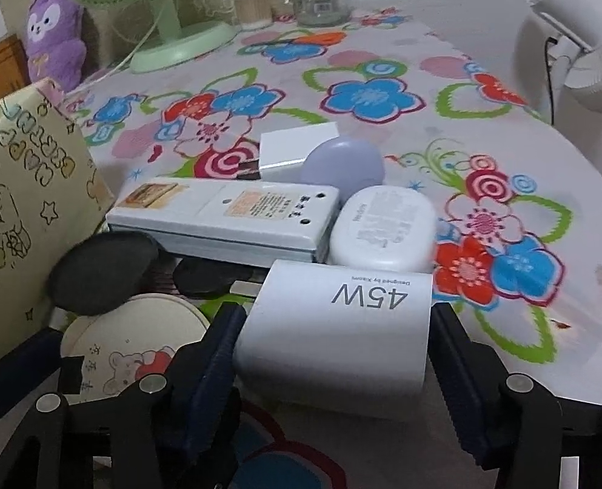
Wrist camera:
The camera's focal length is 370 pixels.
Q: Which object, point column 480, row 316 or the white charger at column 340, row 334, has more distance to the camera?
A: point column 480, row 316
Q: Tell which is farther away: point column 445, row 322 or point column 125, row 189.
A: point column 125, row 189
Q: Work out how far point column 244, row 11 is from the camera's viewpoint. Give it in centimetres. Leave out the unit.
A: 49.0
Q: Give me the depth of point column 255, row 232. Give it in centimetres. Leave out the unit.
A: 15.3
